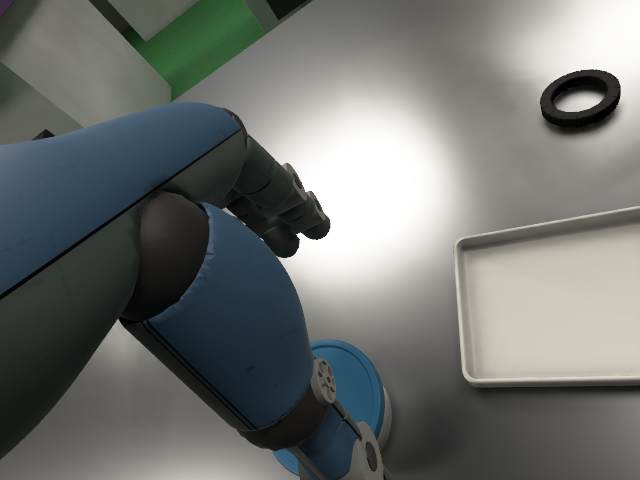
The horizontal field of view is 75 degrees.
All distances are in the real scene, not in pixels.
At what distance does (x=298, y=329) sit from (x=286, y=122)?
1.848 feet

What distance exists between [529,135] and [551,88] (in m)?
0.053

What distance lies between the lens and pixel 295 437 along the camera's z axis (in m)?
0.146

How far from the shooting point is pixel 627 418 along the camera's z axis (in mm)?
270

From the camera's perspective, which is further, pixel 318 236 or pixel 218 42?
pixel 218 42

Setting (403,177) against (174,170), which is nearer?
(174,170)

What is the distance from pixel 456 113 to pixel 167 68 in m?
3.698

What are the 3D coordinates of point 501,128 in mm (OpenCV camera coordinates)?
(193, -119, 442)

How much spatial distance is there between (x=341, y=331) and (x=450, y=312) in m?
0.107

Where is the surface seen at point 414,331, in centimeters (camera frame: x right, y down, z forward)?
(8.5, 8.2, 37.2)

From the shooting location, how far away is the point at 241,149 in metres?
0.178

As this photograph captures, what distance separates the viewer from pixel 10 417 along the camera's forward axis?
7.6 cm

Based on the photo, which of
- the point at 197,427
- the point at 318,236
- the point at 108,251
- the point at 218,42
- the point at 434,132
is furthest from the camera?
the point at 218,42

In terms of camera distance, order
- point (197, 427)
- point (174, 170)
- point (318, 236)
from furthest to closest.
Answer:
point (197, 427), point (318, 236), point (174, 170)

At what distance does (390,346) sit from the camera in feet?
1.233

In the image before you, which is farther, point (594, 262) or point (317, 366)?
point (594, 262)

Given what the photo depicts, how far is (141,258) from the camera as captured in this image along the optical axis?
0.346ft

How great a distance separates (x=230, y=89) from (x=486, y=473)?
0.761 meters

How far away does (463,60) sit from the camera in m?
0.527

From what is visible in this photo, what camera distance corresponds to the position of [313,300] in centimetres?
44.6

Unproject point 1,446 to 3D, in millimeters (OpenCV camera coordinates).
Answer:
(-61, 39, 79)

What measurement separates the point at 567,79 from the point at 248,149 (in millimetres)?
374

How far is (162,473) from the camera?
42.6cm
